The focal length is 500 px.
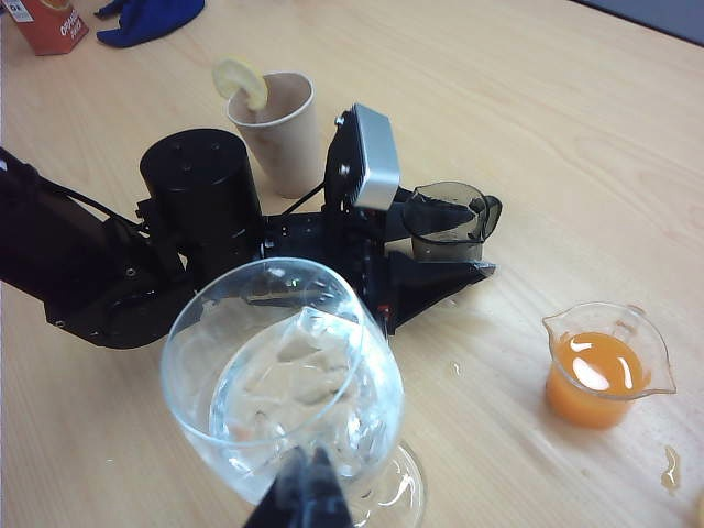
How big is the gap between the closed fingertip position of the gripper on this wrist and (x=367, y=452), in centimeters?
8.4

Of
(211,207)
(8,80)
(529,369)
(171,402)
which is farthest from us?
(8,80)

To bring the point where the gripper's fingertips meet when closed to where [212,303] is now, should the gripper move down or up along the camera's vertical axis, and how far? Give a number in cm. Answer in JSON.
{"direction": "up", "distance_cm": 2.3}

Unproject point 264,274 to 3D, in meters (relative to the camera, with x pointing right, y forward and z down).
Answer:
(-0.034, 0.184, 0.004)

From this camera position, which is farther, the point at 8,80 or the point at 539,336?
the point at 8,80

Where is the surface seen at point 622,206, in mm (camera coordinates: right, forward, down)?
(214, 408, -46)

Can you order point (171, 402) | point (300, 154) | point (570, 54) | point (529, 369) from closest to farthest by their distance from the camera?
1. point (171, 402)
2. point (529, 369)
3. point (300, 154)
4. point (570, 54)

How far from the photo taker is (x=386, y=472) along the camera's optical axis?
1.026 ft

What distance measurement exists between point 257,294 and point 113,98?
0.58 meters

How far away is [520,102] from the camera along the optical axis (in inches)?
19.93

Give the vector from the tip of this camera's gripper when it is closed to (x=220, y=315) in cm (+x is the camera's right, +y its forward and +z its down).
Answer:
(-4.0, 8.2, -1.8)

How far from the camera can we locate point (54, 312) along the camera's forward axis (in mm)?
295

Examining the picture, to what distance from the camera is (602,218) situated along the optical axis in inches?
15.94

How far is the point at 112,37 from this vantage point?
73.2 cm

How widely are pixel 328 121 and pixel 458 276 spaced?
0.924ft

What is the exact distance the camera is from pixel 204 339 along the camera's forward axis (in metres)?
0.17

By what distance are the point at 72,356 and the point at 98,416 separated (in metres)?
0.07

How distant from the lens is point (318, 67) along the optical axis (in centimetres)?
61.0

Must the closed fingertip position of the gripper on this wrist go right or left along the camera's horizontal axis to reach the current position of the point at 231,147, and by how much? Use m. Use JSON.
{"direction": "left", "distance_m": 0.065}

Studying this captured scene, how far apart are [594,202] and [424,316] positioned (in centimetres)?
17.5

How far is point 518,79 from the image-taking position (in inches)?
20.83

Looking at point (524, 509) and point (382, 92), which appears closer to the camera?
point (524, 509)

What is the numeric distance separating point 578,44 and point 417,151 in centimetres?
23.1

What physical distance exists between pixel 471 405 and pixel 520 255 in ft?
0.43

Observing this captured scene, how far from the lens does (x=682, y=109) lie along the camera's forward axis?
46.2 centimetres

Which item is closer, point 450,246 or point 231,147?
point 231,147

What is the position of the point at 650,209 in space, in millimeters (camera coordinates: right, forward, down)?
(234, 402, -42)
